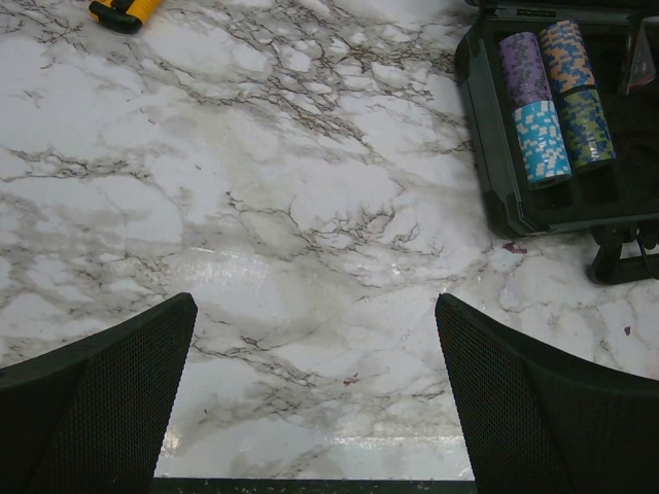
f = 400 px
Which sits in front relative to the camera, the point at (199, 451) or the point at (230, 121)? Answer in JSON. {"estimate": "point at (199, 451)"}
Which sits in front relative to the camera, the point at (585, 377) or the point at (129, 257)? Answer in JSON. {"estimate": "point at (585, 377)"}
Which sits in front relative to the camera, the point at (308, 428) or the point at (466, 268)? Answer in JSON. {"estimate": "point at (308, 428)"}
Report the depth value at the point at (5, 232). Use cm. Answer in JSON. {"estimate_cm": 29.6}
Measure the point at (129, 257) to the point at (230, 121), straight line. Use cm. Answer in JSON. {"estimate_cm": 14.2}
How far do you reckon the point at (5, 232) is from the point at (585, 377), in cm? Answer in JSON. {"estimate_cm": 36.7}
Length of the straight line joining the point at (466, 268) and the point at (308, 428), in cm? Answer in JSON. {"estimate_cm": 19.9}
